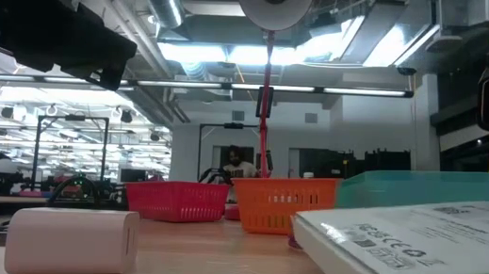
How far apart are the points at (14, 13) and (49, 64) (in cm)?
6.4
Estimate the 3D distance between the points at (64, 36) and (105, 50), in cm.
3.3
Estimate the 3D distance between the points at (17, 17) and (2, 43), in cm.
3.6
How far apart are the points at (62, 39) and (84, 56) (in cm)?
2.1
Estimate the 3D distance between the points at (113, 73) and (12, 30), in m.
0.125
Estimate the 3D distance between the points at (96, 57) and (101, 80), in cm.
10.7
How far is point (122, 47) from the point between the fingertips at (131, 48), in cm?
0.7
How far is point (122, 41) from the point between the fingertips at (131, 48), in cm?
0.8
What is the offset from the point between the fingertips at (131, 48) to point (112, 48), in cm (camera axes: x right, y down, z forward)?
-1.2, 0.2, -0.5
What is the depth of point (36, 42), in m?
0.228
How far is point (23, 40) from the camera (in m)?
0.221
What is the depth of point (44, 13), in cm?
23.0
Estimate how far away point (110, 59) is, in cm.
24.3
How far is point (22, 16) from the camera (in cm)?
21.5
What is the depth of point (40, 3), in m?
0.224
